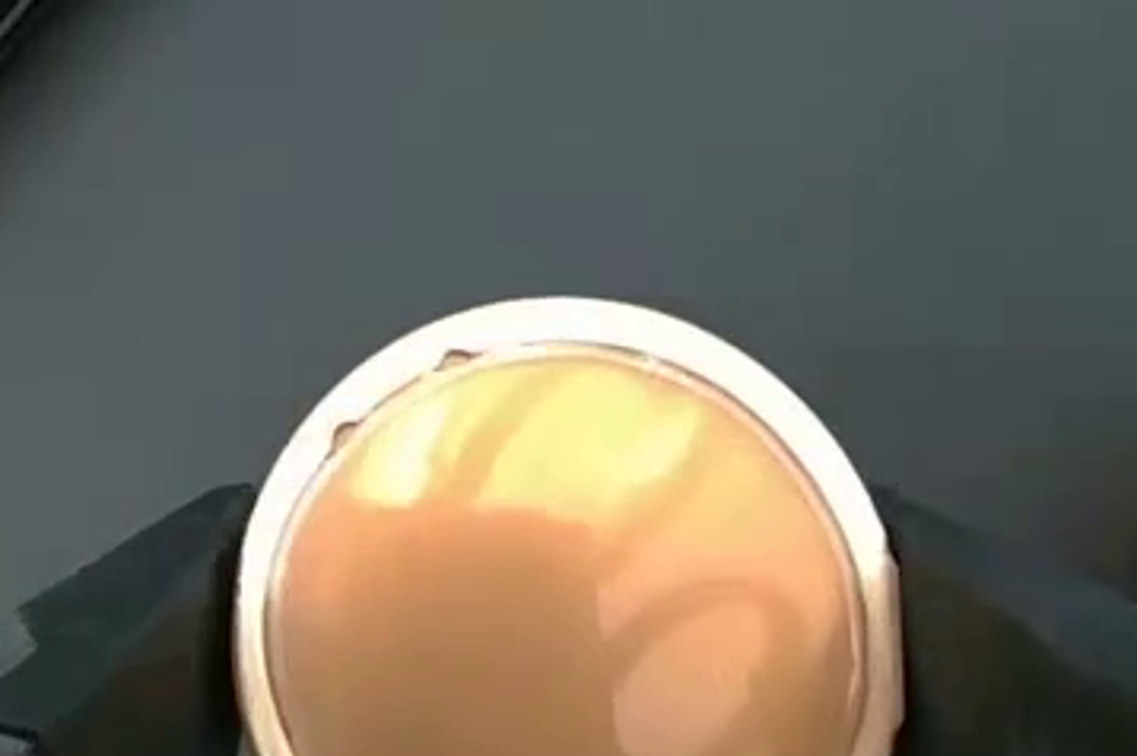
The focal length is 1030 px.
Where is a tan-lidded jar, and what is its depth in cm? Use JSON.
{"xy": [566, 675], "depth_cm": 8.5}
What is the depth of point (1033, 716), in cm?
7.2
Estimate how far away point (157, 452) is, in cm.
19.8
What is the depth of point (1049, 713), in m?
0.071
